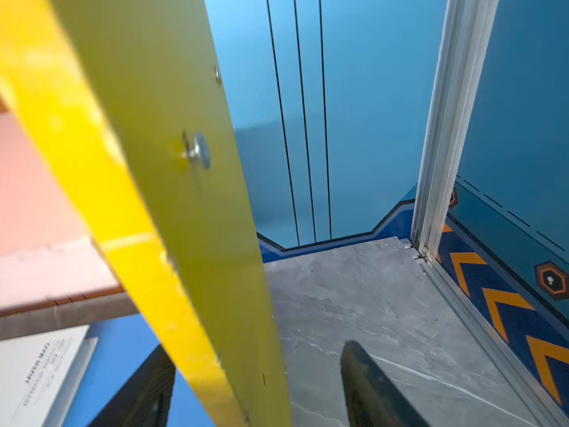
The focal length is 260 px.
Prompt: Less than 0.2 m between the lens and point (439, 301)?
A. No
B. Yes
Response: A. No

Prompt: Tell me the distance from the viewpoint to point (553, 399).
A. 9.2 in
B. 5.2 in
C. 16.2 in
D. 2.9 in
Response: C. 16.2 in

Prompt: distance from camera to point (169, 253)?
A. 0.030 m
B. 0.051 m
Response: B. 0.051 m

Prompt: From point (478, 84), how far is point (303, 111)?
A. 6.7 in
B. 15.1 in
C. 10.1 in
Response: C. 10.1 in

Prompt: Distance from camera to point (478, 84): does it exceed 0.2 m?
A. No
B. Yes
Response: B. Yes

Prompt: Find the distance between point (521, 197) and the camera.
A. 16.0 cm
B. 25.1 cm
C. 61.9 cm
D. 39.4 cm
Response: D. 39.4 cm

